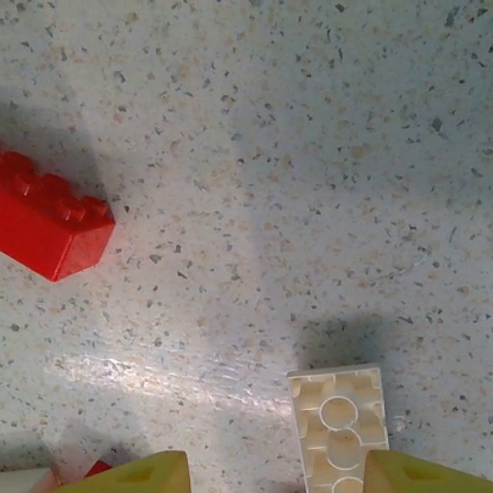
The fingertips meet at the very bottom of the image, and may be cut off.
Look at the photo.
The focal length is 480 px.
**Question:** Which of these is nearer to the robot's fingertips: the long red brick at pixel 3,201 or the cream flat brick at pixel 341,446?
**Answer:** The cream flat brick

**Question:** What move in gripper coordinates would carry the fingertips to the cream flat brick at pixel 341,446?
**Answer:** Right: 0.9 inches, then down: 1.9 inches, then forward: 2.4 inches

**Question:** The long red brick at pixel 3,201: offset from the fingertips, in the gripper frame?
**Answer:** Left: 3.4 inches, then up: 1.3 inches, then forward: 3.2 inches

